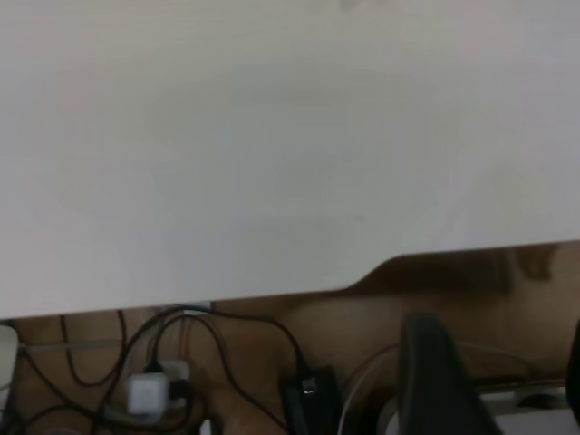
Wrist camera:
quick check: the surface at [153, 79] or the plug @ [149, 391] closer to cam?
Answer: the surface at [153, 79]
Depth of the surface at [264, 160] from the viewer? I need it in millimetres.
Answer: 485 millimetres
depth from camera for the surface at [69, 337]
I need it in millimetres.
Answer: 1264 millimetres
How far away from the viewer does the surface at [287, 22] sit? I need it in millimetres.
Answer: 501 millimetres
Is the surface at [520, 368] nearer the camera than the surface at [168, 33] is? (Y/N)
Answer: N
